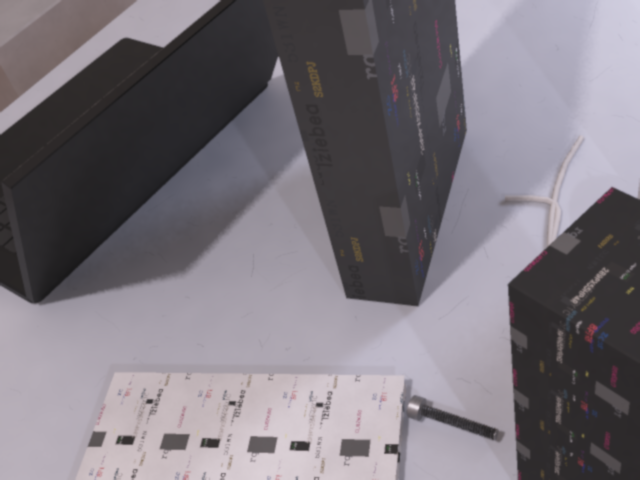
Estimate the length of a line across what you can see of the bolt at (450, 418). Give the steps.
Actual span ≈ 5.8 cm
Edges: (408, 404), (497, 434)
Span in the image = √((497 - 408)² + (434 - 404)²) = 94 px
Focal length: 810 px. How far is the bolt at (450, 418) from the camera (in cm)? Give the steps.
Depth = focal length × actual span / span in the image = 810 × 5.8 / 94 = 50.0 cm
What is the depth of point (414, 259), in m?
0.558
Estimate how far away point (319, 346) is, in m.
0.576
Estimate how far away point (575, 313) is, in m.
0.322
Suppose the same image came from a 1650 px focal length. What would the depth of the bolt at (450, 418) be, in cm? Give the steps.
Depth = focal length × actual span / span in the image = 1650 × 5.8 / 94 = 101.8 cm
